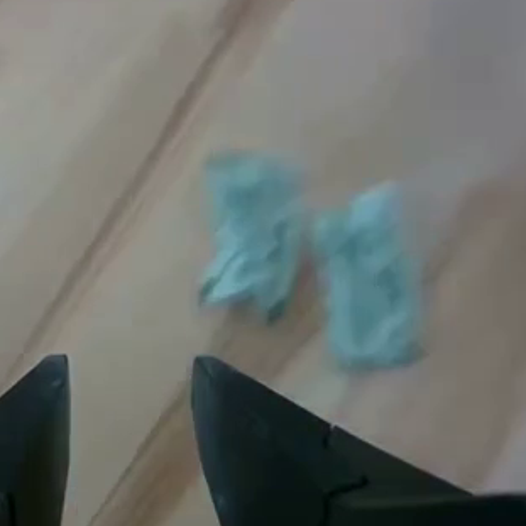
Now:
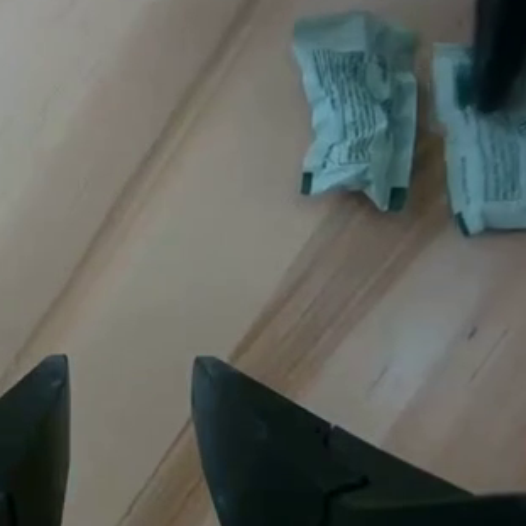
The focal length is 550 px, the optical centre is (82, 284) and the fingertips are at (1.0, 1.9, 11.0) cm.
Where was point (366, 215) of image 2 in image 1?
[253, 323]
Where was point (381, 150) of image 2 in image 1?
[265, 271]
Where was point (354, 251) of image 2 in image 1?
[242, 351]
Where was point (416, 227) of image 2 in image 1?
[292, 334]
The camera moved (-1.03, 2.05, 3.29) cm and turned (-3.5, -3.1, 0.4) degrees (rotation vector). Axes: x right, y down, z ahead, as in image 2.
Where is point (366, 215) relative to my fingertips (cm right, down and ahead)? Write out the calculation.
Match in image 1: (253, 323)
Lens distortion: small
Corrected for the turn = (253, 323) rotated by (3.5, 3.1, -0.4) degrees = (286, 288)
Disparity in x = 286 - 366 = -80 px
Pixels from centre = 286 - 82 = 204 px
Depth = (focal length · move right - pixels from centre · move ahead) / disparity = (550 · (-1.03) - 204 · 3.29) / (-80) = (-566.5 - 671.16) / (-80) = -1237.66 / (-80) = 15.5 cm
Right of the camera = (x - centre x) · depth / focal length = (366 - 82) · 15.5 / 550 = 8.0 cm
Down from the camera = (y - centre y) · depth / focal length = (215 - 284) · 15.5 / 550 = -1.9 cm
From the fingertips = (right, down, depth) - fingertips = (8.0, -1.9, 15.5) - (1.0, 1.9, 11.0) = (7.0, -3.8, 4.5) cm
Between the fingers? no
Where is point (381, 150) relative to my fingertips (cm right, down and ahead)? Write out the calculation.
Match in image 1: (265, 271)
Lens distortion: small
Corrected for the turn = (265, 271) rotated by (3.5, 3.1, -0.4) degrees = (299, 235)
Disparity in y = 235 - 150 = 85 px
Pixels from centre = 235 - 284 = -49 px
Depth = (focal length · move down - pixels from centre · move ahead) / disparity = (550 · 2.05 - (-49) · 3.29) / 85 = (1127.5 - (-161.21)) / 85 = 1288.71 / 85 = 15.2 cm
Right of the camera = (x - centre x) · depth / focal length = (381 - 82) · 15.2 / 550 = 8.3 cm
Down from the camera = (y - centre y) · depth / focal length = (150 - 284) · 15.2 / 550 = -3.7 cm
From the fingertips = (right, down, depth) - fingertips = (8.3, -3.7, 15.2) - (1.0, 1.9, 11.0) = (7.3, -5.6, 4.2) cm
Between the fingers? no
